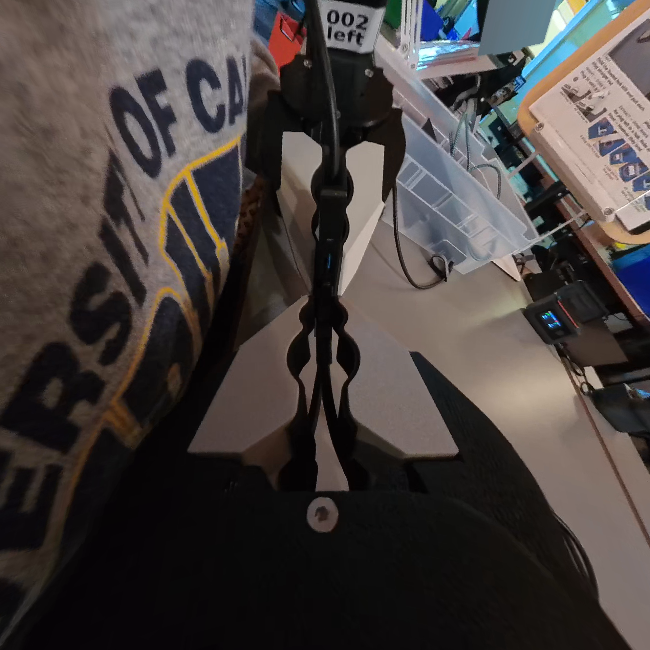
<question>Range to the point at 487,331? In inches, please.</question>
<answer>Looking through the camera, the point at 487,331 is about 15.2 inches away.</answer>
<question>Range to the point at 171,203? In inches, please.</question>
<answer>Looking through the camera, the point at 171,203 is about 3.4 inches away.</answer>
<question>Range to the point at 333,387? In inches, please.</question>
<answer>Looking through the camera, the point at 333,387 is about 7.8 inches away.</answer>
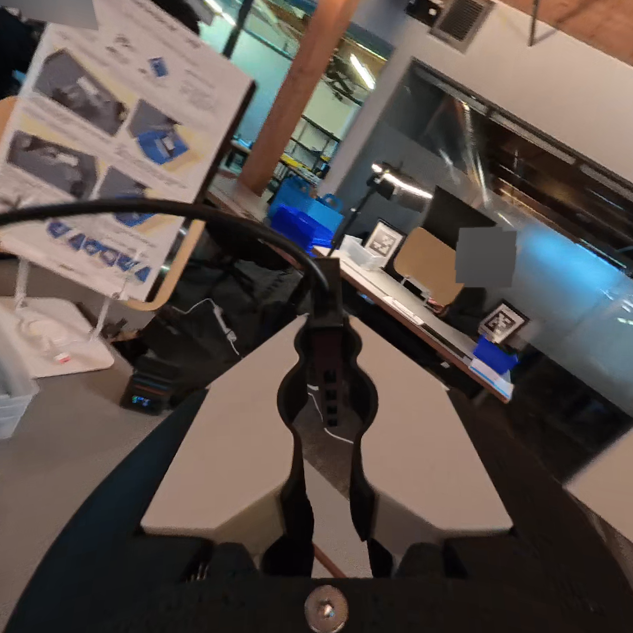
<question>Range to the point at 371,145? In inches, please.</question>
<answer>Looking through the camera, the point at 371,145 is about 162.5 inches away.</answer>
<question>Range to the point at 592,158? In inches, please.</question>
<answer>Looking through the camera, the point at 592,158 is about 126.2 inches away.</answer>
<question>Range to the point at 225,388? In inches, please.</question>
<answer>Looking through the camera, the point at 225,388 is about 3.8 inches away.</answer>
